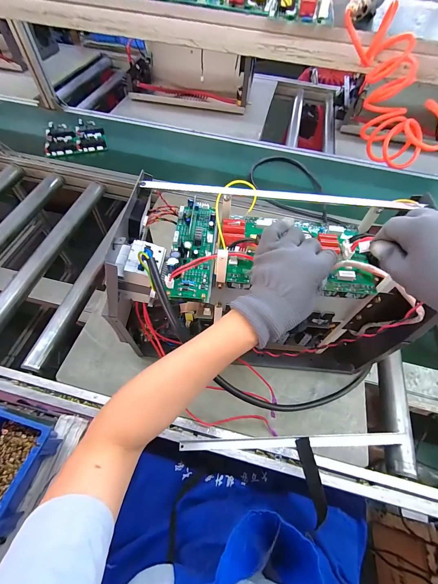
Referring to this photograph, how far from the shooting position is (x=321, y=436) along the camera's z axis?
0.471 metres

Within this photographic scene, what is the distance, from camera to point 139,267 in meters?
0.342

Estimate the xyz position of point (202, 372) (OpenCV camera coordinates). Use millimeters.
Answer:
(-19, 89, 290)

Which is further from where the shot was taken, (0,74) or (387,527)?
(0,74)

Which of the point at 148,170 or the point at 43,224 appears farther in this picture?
the point at 43,224

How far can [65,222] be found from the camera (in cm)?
75.4

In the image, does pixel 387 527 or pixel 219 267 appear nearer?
pixel 219 267

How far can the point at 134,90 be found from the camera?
1123 millimetres

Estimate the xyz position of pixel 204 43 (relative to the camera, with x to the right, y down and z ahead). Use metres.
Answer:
(-0.030, -0.511, 0.541)

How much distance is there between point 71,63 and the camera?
4.632 feet

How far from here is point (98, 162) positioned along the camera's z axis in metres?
0.927

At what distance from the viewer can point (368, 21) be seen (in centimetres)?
49.8

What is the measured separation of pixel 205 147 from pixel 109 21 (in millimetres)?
483

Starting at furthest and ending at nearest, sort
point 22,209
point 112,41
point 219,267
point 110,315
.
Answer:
point 112,41
point 22,209
point 110,315
point 219,267

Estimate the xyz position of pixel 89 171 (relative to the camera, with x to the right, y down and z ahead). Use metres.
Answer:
(-0.451, -0.423, 0.921)

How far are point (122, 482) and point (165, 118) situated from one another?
1.240 meters

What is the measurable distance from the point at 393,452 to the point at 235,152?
98.4 centimetres

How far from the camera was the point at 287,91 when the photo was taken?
4.551 ft

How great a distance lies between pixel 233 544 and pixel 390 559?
0.990 m

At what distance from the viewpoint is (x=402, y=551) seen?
31.91 inches

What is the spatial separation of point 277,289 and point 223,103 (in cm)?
118.3

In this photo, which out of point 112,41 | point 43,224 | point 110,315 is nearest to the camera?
point 110,315

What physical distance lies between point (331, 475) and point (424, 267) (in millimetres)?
410
